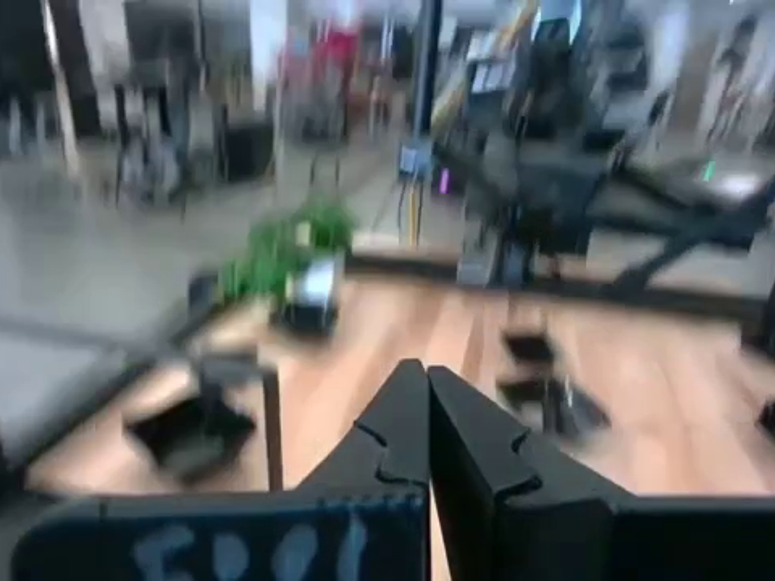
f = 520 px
* **the small square black dish located at [528, 346] lateral displacement:** right 129 millimeters
* **fingertips to the small square black dish located at [528, 346] along approach axis:** 364 millimeters
